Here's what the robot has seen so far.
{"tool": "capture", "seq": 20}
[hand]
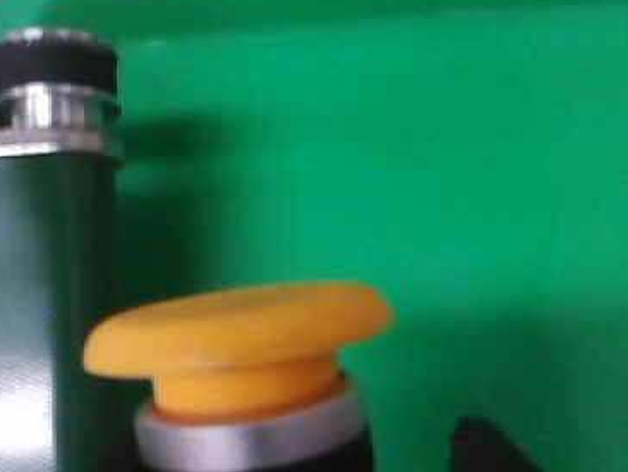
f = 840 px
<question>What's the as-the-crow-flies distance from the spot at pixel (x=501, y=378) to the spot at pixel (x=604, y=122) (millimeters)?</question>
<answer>Best guess: 79 millimeters.</answer>
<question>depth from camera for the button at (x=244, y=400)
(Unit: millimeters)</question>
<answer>91 millimeters, roughly.</answer>
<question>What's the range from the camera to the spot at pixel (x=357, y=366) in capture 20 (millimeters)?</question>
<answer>Approximately 226 millimeters.</answer>
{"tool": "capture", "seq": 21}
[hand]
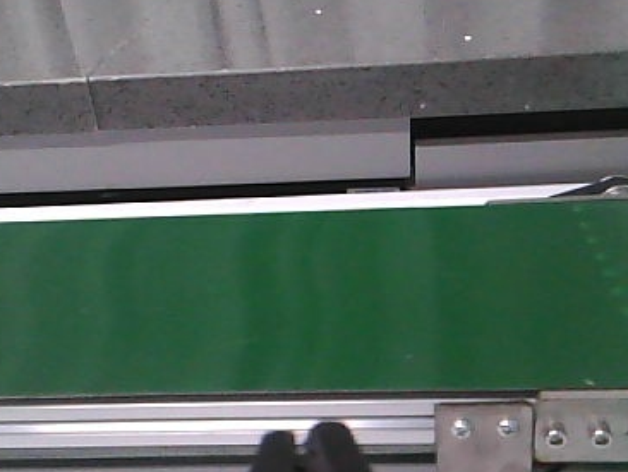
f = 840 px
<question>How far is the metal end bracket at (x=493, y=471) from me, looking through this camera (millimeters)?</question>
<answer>About 282 millimeters.</answer>
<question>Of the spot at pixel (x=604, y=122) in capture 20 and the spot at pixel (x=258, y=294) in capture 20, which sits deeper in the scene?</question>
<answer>That's the spot at pixel (x=604, y=122) in capture 20.</answer>
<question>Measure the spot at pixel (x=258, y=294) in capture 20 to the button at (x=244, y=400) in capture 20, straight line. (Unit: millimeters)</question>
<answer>18 millimeters</answer>
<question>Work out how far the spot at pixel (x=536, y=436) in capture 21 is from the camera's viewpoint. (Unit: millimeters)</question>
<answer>273 millimeters, roughly.</answer>
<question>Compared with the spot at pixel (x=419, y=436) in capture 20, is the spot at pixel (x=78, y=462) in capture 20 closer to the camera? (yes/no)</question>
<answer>Yes</answer>
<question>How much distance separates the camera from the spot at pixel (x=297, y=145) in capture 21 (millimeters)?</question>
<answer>561 millimeters or so.</answer>
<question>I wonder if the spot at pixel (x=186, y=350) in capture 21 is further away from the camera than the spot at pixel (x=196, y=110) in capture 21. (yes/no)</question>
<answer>No</answer>
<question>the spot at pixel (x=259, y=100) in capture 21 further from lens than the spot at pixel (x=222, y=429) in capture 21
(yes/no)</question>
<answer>Yes</answer>
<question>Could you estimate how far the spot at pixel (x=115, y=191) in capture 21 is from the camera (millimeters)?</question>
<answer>Looks like 589 millimeters.</answer>
